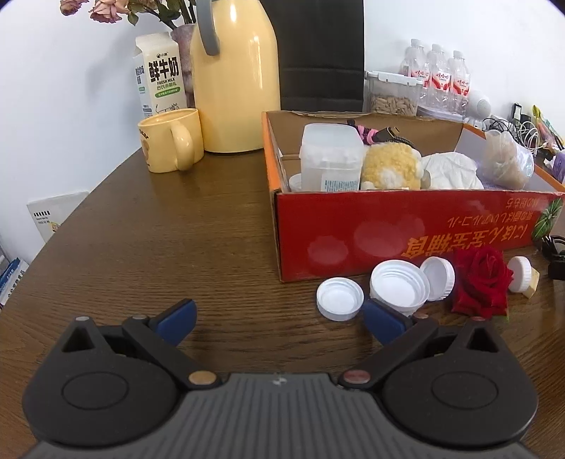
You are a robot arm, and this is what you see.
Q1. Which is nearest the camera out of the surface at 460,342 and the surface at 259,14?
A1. the surface at 460,342

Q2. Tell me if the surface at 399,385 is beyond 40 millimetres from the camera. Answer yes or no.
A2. yes

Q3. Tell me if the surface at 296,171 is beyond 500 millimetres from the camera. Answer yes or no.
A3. no

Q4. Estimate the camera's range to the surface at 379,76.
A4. approximately 407 millimetres

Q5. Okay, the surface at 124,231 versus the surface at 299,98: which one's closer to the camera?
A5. the surface at 124,231

